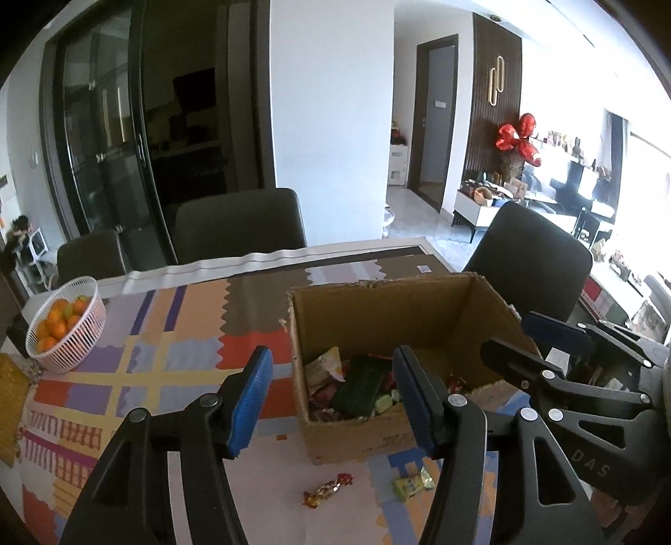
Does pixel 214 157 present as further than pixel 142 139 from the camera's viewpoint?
Yes

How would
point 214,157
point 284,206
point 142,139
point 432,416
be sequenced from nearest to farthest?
1. point 432,416
2. point 284,206
3. point 142,139
4. point 214,157

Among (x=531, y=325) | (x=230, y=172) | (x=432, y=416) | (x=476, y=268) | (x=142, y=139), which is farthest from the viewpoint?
(x=230, y=172)

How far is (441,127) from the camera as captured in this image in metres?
2.626

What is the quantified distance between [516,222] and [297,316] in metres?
0.729

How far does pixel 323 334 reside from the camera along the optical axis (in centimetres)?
30.7

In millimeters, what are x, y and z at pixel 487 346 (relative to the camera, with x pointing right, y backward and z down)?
(89, -126, 36)

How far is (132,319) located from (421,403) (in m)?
0.566

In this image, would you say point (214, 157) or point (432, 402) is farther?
point (214, 157)

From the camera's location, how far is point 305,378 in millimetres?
310

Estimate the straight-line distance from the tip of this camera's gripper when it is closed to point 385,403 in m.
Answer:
0.190

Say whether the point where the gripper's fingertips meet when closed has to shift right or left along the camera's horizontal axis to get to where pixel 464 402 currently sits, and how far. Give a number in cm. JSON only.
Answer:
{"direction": "right", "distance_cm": 4.4}

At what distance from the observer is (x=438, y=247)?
6.837ft

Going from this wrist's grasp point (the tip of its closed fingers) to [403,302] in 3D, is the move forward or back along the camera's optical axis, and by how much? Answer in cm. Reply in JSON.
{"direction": "forward", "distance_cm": 16.2}

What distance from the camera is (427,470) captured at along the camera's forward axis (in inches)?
9.23

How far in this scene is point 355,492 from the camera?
21.9 centimetres

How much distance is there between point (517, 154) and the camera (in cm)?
179.4

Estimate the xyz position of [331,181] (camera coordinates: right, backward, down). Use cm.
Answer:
(-0.7, -126.4, -53.9)

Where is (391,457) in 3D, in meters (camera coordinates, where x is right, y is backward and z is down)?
(0.071, -0.253, 0.207)

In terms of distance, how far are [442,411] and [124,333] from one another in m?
0.555

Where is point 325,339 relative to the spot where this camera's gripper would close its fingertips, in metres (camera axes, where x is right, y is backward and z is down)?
(-0.009, -0.184, 0.033)

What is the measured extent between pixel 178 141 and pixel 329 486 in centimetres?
273.9

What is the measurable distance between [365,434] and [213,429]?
0.479 ft

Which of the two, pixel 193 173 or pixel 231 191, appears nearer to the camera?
pixel 231 191

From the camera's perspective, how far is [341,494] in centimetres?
21.8

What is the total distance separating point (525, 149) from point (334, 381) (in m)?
2.664

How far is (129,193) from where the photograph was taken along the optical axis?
1.139 meters
